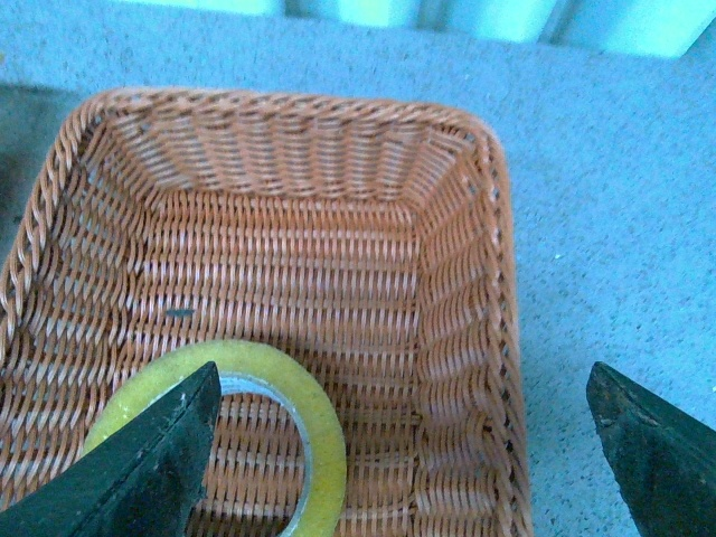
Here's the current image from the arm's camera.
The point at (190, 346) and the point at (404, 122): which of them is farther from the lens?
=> The point at (404, 122).
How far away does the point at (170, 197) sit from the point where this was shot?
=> 28.5 cm.
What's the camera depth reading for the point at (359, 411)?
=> 23.9 cm.
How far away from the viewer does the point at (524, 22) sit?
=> 36.1 cm.
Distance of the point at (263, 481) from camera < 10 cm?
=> No.
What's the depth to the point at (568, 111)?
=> 34.5 cm.
